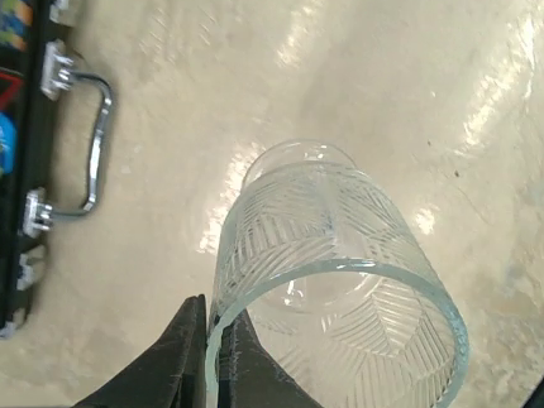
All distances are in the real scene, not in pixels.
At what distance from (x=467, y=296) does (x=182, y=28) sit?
0.852ft

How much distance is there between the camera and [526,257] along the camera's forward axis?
33.1cm

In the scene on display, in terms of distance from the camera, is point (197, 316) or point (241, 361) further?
point (197, 316)

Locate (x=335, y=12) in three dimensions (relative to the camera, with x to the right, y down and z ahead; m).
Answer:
(0.038, -0.116, 0.307)

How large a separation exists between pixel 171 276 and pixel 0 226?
0.13 metres

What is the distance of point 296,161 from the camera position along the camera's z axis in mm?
330

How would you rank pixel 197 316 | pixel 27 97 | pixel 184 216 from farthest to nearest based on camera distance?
pixel 184 216, pixel 27 97, pixel 197 316

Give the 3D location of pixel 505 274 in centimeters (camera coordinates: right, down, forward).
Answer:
(15.6, 4.8, 33.5)

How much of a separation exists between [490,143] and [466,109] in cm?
2.7

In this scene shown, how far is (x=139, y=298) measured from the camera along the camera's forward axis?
0.36m

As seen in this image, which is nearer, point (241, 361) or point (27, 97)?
point (241, 361)

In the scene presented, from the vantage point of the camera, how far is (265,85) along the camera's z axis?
12.61 inches

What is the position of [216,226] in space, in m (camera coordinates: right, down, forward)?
(-0.039, 0.016, 0.345)

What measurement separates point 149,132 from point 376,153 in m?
0.15

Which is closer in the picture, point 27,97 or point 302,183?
point 302,183

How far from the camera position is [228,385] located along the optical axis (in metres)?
0.08

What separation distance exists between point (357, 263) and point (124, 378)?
0.197 feet

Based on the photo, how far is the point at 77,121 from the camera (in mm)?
335

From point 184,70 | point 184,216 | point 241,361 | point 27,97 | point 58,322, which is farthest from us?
point 58,322

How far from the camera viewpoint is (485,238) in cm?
33.1

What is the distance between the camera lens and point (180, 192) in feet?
1.12

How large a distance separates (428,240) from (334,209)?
0.683 ft

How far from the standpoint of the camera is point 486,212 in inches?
12.88
